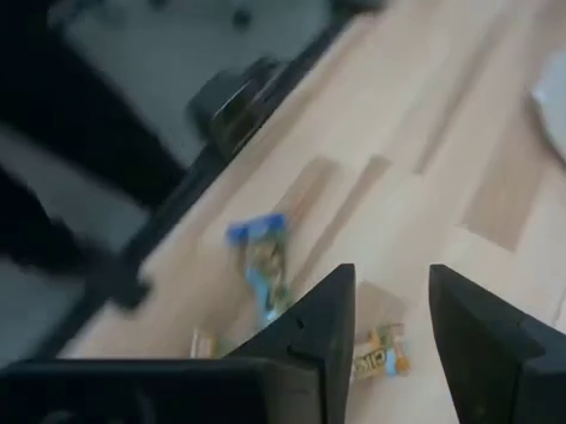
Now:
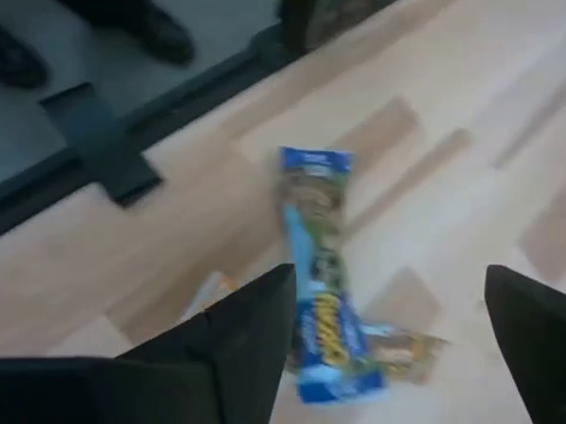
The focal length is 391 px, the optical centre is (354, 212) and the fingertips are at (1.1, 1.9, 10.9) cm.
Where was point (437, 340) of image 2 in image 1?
[394, 327]
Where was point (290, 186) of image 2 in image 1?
[245, 252]
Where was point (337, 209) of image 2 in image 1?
[279, 254]
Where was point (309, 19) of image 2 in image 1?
[216, 135]
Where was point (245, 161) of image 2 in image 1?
[210, 247]
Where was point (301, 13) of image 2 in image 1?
[209, 134]
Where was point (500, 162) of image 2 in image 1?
[421, 166]
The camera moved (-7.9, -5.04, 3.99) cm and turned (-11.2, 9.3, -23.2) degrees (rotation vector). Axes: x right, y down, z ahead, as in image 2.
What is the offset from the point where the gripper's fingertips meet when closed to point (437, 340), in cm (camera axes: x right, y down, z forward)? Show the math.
In image 1: (394, 327)
Lens distortion: small
Corrected for the turn = (394, 327) rotated by (11.2, -9.3, 23.2) degrees = (300, 243)
Shift in x = 300 - 437 = -137 px
Pixels from centre = 300 - 354 = -54 px
Depth = (focal length * move right - pixels from centre * move ahead) / shift = (391 * (-7.9) - (-54) * 3.99) / (-137) = (-3088.9 - (-215.46)) / (-137) = -2873.44 / (-137) = 21.0 cm
Right of the camera = (x - centre x) * depth / focal length = (437 - 354) * 21.0 / 391 = 4.5 cm
Down from the camera = (y - centre y) * depth / focal length = (340 - 212) * 21.0 / 391 = 6.9 cm
Offset = (right, down, depth) - fingertips = (4.5, 6.9, 21.0) - (1.1, 1.9, 10.9) = (3.4, 5.0, 10.1) cm
Is that point where the fingertips would close? no
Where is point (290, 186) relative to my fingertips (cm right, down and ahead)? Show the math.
In image 1: (245, 252)
Lens distortion: small
Corrected for the turn = (245, 252) rotated by (11.2, -9.3, 23.2) degrees = (181, 114)
Shift in x = 181 - 290 = -109 px
Pixels from centre = 181 - 354 = -173 px
Depth = (focal length * move right - pixels from centre * move ahead) / shift = (391 * (-7.9) - (-173) * 3.99) / (-109) = (-3088.9 - (-690.27)) / (-109) = -2398.63 / (-109) = 22.0 cm
Right of the camera = (x - centre x) * depth / focal length = (290 - 354) * 22.0 / 391 = -3.6 cm
Down from the camera = (y - centre y) * depth / focal length = (186 - 212) * 22.0 / 391 = -1.5 cm
Offset = (right, down, depth) - fingertips = (-3.6, -1.5, 22.0) - (1.1, 1.9, 10.9) = (-4.7, -3.4, 11.1) cm
Is that point where the fingertips would close? no
